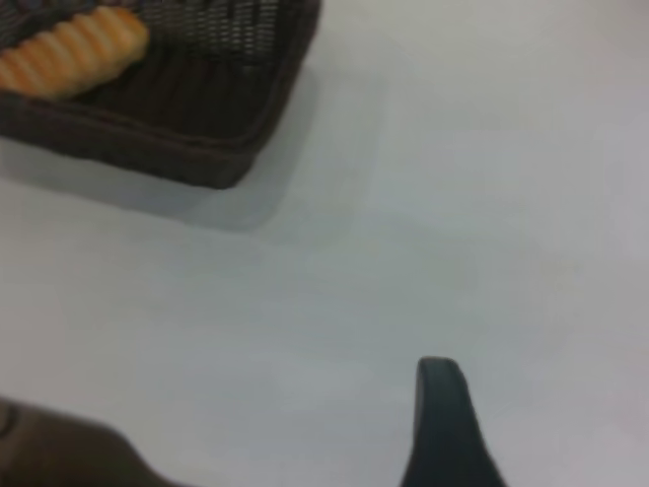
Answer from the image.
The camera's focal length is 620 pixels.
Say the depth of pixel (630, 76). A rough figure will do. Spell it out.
sixty centimetres
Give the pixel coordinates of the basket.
(219, 142)
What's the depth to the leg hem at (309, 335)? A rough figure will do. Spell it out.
leg hem not visible
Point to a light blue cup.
light blue cup not found
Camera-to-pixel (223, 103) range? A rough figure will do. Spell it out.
fifty-five centimetres
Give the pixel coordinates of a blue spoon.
blue spoon not visible
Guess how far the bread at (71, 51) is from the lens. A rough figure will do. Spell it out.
fifty-one centimetres
